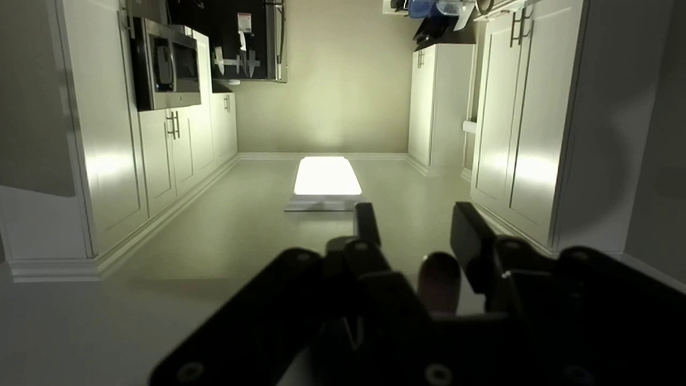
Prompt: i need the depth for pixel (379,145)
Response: Measured from the camera, pixel (379,145) is 4034 millimeters away.

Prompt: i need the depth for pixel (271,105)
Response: Measured from the camera, pixel (271,105) is 3820 millimeters away.

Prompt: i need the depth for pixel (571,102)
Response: Measured from the camera, pixel (571,102) is 1499 millimeters away.

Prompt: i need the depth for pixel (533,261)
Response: Measured from the camera, pixel (533,261) is 121 millimeters away.

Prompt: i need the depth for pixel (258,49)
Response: Measured from the camera, pixel (258,49) is 3222 millimeters away.

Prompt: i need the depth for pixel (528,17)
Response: Measured from the camera, pixel (528,17) is 1796 millimeters away.

